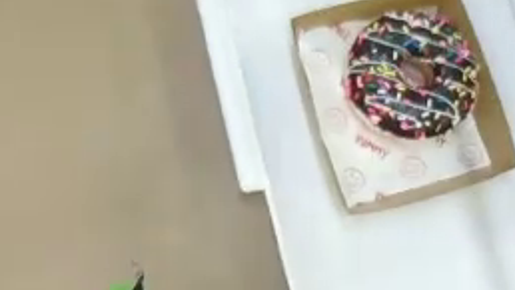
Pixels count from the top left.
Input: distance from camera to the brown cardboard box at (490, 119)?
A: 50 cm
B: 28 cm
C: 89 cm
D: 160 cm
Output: A
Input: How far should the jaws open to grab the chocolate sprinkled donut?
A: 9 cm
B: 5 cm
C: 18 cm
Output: A
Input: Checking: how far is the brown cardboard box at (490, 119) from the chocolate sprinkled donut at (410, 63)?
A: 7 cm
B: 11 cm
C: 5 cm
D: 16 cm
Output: A
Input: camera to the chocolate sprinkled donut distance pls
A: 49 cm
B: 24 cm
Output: A
